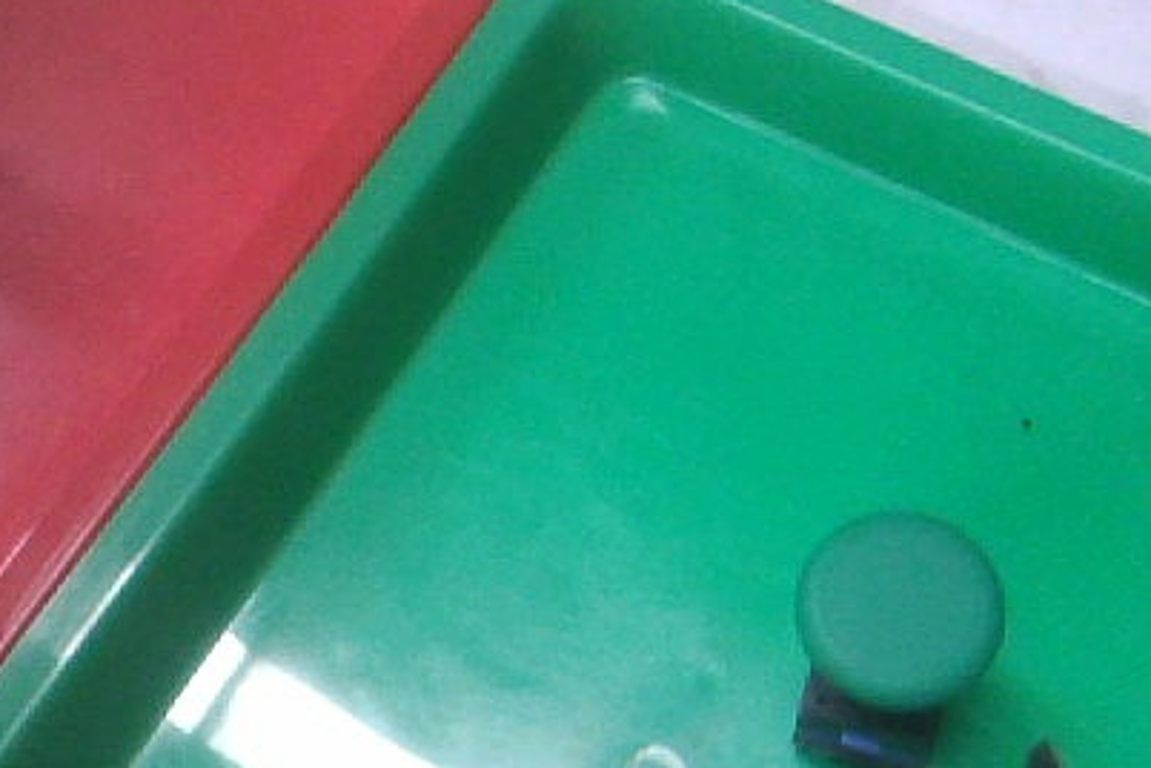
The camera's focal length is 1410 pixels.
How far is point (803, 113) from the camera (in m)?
0.37
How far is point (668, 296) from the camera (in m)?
0.36
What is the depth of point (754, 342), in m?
0.36
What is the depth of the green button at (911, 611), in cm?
25.7
